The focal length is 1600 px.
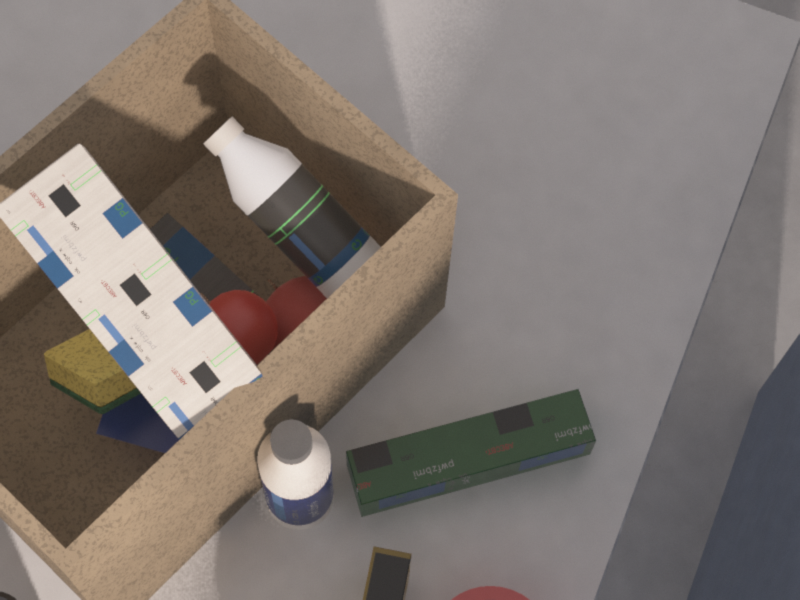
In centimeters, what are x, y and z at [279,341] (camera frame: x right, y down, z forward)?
(-9.3, 3.2, 123.8)

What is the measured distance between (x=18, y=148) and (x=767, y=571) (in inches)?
33.51

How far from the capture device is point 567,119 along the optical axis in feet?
4.675

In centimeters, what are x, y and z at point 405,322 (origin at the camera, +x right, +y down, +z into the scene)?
(0.4, 1.8, 128.8)

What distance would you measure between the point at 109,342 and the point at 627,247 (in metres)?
0.500

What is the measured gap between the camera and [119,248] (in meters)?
1.076

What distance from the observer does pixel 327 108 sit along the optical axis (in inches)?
46.75

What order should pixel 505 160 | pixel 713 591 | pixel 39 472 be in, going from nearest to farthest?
1. pixel 39 472
2. pixel 505 160
3. pixel 713 591

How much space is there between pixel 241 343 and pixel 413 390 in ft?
0.638

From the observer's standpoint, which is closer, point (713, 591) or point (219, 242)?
point (219, 242)

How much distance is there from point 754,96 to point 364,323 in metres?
0.467

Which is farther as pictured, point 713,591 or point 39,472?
point 713,591

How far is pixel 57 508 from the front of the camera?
4.206ft

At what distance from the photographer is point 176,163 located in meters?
1.369

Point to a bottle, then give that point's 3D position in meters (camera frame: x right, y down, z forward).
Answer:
(292, 208), at (-0.080, -0.068, 1.191)

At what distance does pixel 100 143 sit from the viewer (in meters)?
1.237

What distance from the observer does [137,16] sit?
1457 mm

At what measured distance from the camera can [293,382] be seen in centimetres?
115.5
